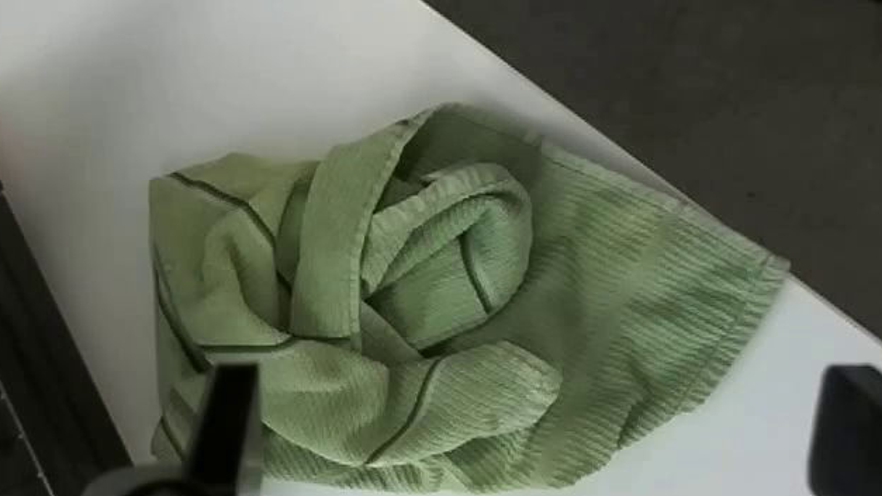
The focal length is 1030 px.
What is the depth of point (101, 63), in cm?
62.4
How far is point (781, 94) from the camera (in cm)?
124.8
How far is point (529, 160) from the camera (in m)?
0.568
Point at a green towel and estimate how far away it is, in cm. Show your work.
Position in the image: (486, 307)
Endpoints: (467, 111), (467, 491)
Span in the image = 491 - 111 = 380 px
Physical span ≈ 21.3 cm
Distance = focal length · physical span / span in the image = 1030 · 21.3 / 380 = 57.7 cm
